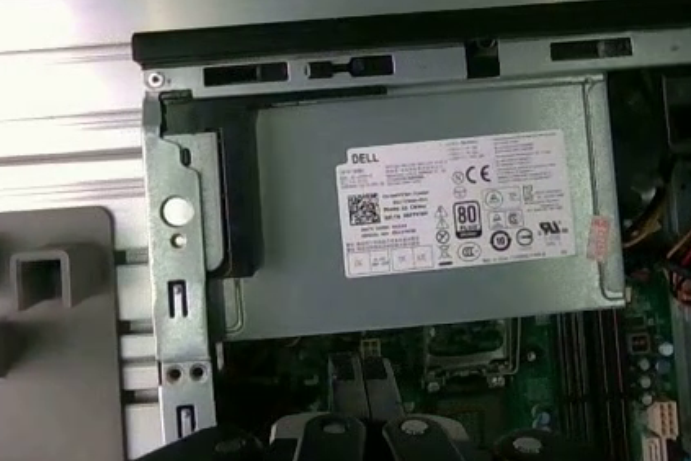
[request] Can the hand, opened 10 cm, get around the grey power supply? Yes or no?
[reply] Yes
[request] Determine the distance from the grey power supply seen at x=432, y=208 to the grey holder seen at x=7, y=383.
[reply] Roughly 28.2 cm.
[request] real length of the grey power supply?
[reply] Around 11.8 cm, longest side.
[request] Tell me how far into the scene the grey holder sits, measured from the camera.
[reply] Maybe 36.0 cm.
